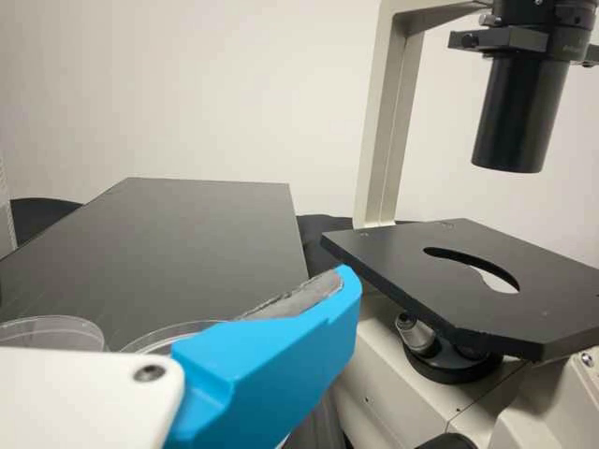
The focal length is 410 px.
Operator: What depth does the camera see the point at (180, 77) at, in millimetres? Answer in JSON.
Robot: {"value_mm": 813}
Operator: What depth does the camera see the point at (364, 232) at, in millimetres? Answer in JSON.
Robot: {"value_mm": 363}
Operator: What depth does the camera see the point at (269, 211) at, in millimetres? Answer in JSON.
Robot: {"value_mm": 483}
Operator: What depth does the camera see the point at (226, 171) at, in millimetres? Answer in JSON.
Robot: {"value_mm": 867}
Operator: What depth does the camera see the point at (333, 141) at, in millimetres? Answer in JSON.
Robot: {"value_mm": 849}
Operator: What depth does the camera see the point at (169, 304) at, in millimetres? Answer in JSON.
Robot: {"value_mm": 277}
